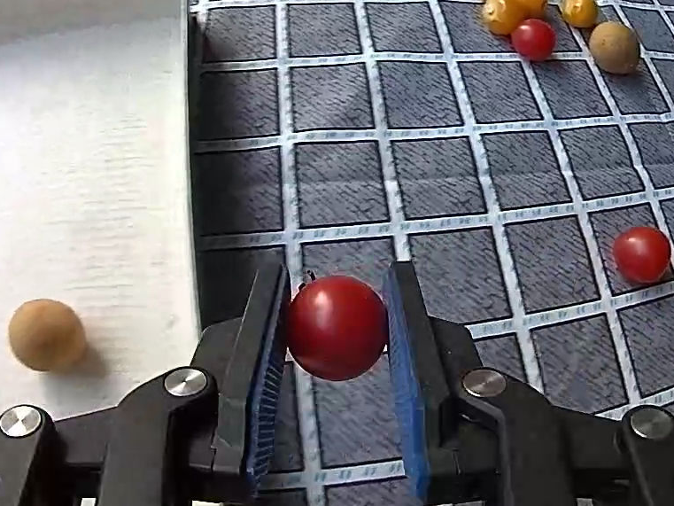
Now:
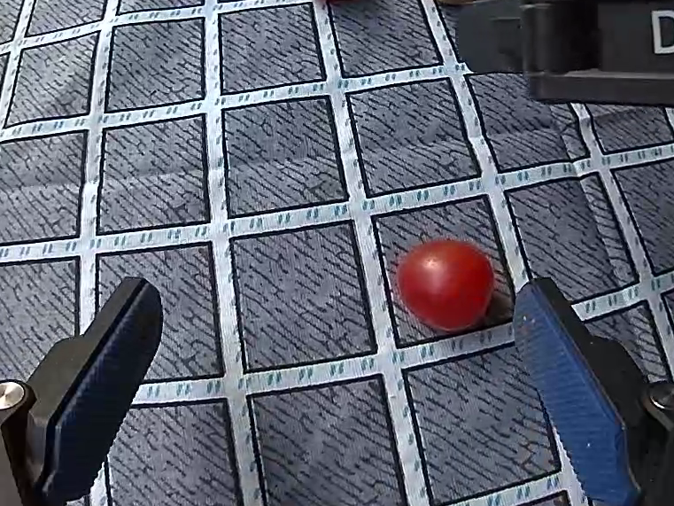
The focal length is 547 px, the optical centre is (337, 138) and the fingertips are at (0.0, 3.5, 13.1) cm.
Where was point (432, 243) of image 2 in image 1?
[632, 229]
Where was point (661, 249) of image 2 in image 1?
out of view
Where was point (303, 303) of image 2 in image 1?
[555, 267]
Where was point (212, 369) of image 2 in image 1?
[504, 312]
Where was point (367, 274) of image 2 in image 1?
[590, 249]
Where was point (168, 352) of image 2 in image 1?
[474, 302]
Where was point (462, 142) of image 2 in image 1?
[631, 168]
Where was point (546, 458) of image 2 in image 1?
out of view
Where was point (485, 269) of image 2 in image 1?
[667, 244]
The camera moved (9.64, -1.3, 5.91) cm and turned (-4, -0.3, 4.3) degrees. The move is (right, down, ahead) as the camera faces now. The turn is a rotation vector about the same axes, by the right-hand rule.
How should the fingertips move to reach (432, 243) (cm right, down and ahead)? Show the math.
Match in image 1: (632, 229)
Lens distortion: too large to triangulate
Depth ≈ 13.0 cm
Right of the camera = (x − centre x) × depth ÷ focal length = (432 − 337) × 13.0 ÷ 547 = 2.3 cm
Down from the camera = (y − centre y) × depth ÷ focal length = (243 − 138) × 13.0 ÷ 547 = 2.5 cm
Offset = (right, down, depth) − fingertips = (2.3, 2.5, 13.0) − (0.0, 3.5, 13.1) = (2.3, -1.0, -0.1) cm
If I closed now, would that point be between the fingertips? maybe
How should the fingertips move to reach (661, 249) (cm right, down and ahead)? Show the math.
Match in image 1: out of view, so can't triangulate
Depth ≈ 14.1 cm
Right of the camera ≈ 9.7 cm
Down from the camera ≈ 3.3 cm
Offset = (right, down, depth) − fingertips = (9.7, 3.3, 14.1) − (0.0, 3.5, 13.1) = (9.7, -0.2, 1.0) cm
If I closed now, would that point be between the fingertips? no
